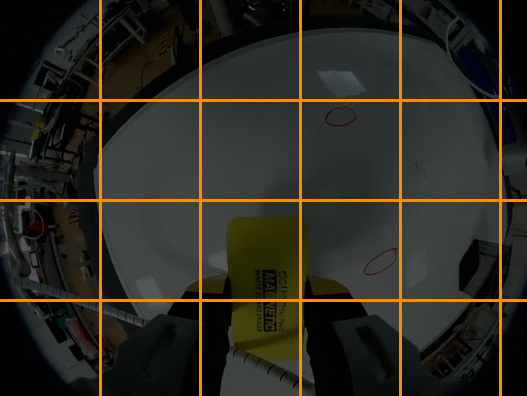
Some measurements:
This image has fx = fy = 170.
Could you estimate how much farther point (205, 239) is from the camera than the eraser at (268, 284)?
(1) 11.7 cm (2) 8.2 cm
(2)
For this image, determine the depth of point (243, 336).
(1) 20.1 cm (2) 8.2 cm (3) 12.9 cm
(2)
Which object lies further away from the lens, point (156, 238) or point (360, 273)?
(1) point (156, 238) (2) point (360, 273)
(1)
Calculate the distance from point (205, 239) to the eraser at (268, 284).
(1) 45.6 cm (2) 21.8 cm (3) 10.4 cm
(3)
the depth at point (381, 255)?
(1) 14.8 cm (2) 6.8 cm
(1)
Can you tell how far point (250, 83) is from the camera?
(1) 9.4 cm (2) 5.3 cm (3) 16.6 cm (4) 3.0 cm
(3)
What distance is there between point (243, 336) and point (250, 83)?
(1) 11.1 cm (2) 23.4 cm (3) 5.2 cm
(2)
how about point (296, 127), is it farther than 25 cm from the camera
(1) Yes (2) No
(2)
